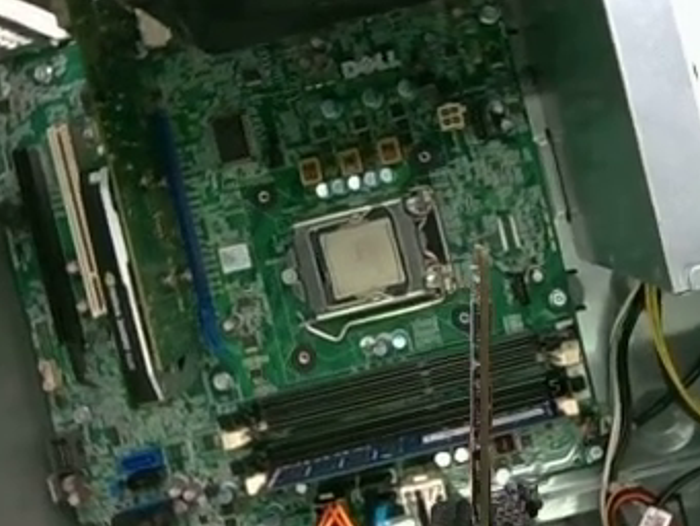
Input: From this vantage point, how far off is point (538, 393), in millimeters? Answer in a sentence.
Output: In camera coordinates, point (538, 393) has a depth of 356 millimeters.
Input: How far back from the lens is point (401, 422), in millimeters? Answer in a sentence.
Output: Looking through the camera, point (401, 422) is about 368 millimeters away.
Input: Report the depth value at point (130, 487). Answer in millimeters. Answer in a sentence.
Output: Looking through the camera, point (130, 487) is about 377 millimeters away.
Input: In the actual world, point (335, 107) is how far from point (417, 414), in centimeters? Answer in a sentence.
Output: The straight-line distance between point (335, 107) and point (417, 414) is 14.1 centimeters.
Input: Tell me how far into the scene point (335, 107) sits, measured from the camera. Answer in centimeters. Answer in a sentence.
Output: Point (335, 107) appears at a camera distance of 36.3 centimeters.
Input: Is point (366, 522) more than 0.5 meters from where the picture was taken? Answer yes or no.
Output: no
